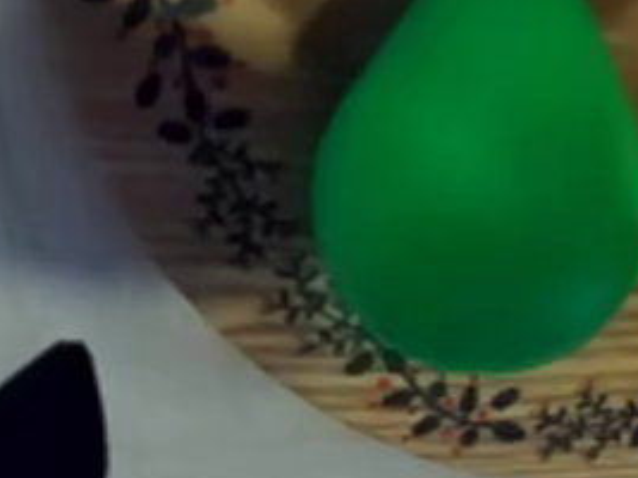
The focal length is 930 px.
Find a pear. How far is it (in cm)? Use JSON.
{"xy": [486, 178], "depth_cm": 16.3}
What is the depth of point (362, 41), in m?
0.199
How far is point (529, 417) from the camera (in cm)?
24.1
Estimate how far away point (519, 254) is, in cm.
16.8
